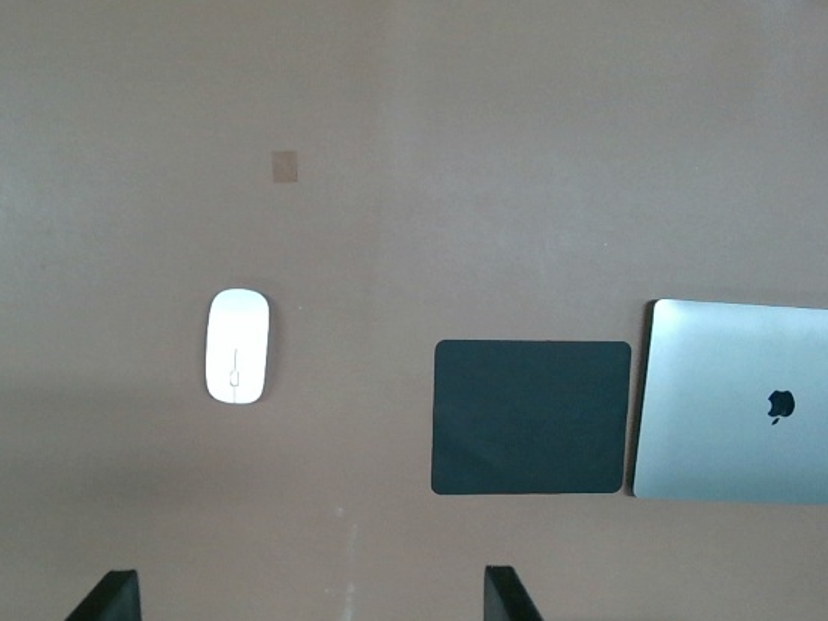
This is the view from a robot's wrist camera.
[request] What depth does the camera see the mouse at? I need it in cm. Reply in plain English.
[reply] Maybe 56.9 cm.
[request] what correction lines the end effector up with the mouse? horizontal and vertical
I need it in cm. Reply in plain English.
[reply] Approximately 10.1 cm left and 5.8 cm up.
